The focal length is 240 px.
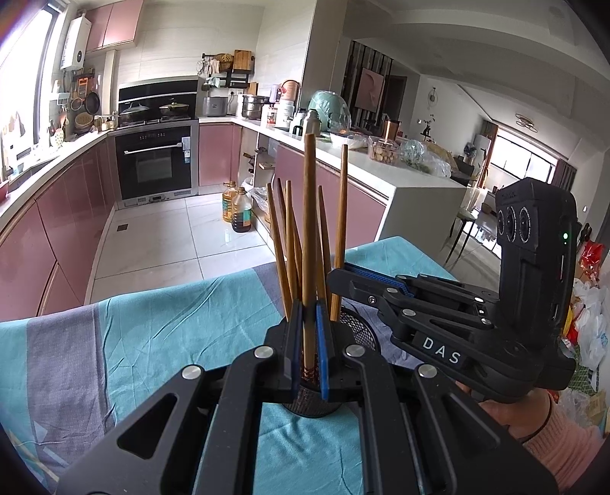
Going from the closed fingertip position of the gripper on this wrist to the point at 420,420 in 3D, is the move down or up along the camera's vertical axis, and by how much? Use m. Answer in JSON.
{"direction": "down", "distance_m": 0.020}

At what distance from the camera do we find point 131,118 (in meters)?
1.476

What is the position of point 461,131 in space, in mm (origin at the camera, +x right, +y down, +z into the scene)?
(3964, -2939, 4525)

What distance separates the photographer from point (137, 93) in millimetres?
1500

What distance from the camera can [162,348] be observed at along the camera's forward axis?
0.228 meters

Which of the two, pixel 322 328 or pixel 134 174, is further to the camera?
pixel 134 174

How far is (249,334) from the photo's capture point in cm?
27.6

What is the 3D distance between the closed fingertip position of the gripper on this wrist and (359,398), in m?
0.069

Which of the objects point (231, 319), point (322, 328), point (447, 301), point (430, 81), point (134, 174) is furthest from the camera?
point (430, 81)

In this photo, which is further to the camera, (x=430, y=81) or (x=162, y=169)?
(x=430, y=81)

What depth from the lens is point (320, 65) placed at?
4.547 feet

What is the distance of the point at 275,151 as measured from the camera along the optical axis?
4.591ft

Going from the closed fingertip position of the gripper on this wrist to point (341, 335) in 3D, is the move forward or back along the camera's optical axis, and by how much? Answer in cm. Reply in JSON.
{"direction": "back", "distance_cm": 3.6}

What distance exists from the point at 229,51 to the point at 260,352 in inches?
115.96

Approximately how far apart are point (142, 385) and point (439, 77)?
16.862 feet

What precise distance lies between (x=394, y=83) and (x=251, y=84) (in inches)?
103.09

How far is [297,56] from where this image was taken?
4.522 ft

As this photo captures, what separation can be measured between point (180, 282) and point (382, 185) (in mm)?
1211

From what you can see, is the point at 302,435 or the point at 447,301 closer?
the point at 447,301

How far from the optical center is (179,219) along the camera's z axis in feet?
5.866

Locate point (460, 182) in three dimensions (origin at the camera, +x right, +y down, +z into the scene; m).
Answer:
(1.421, -0.590, 1.788)

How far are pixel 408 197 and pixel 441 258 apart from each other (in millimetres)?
1756

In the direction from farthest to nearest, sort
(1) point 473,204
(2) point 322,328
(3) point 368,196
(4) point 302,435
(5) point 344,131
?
(1) point 473,204 > (5) point 344,131 > (3) point 368,196 > (4) point 302,435 > (2) point 322,328

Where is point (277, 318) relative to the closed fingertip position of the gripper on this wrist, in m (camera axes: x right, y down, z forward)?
(-0.039, 0.062, 0.171)

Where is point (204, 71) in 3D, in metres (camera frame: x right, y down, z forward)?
(-1.114, -1.899, 1.826)

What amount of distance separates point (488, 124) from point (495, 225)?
12.359 feet

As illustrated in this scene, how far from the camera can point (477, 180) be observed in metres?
5.036
